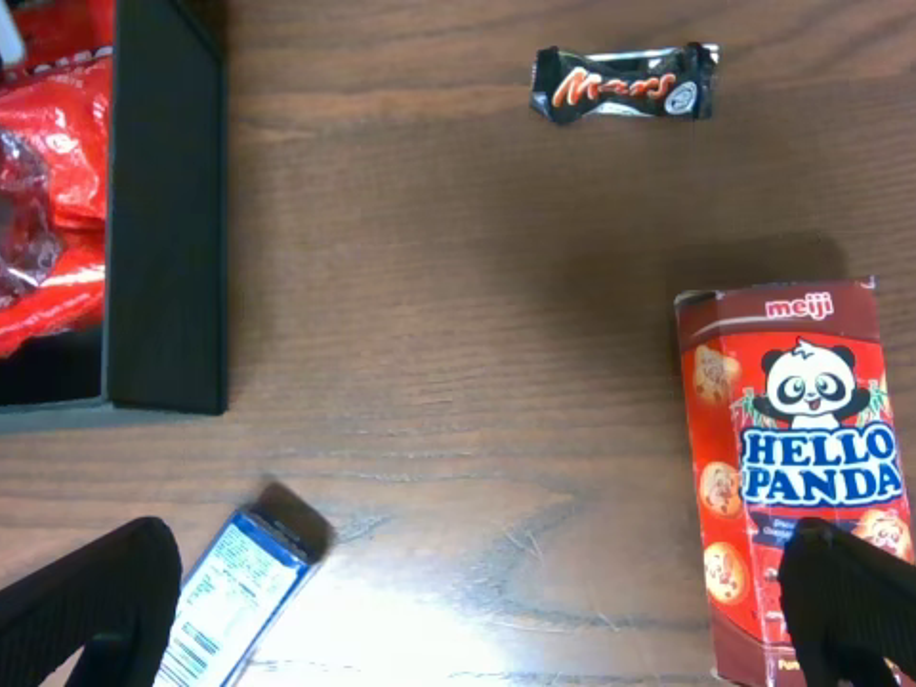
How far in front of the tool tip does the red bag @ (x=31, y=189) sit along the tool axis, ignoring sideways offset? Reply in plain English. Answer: Looks like 0.184 m.
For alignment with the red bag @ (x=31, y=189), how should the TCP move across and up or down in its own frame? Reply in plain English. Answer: You'd go 0.186 m to the left and 0.022 m up.
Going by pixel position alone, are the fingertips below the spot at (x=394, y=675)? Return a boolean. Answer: False.
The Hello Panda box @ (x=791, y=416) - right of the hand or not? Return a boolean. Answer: true
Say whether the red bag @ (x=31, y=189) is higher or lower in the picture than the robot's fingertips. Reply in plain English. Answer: In the picture, the red bag @ (x=31, y=189) appears higher than the robot's fingertips.
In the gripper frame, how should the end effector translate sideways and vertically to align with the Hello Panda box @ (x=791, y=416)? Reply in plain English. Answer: In the end effector's frame, pointing the fingers straight at the Hello Panda box @ (x=791, y=416) calls for a shift of 0.111 m to the right and 0.045 m down.
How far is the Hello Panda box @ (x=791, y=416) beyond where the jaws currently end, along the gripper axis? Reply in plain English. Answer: Looks like 0.118 m.
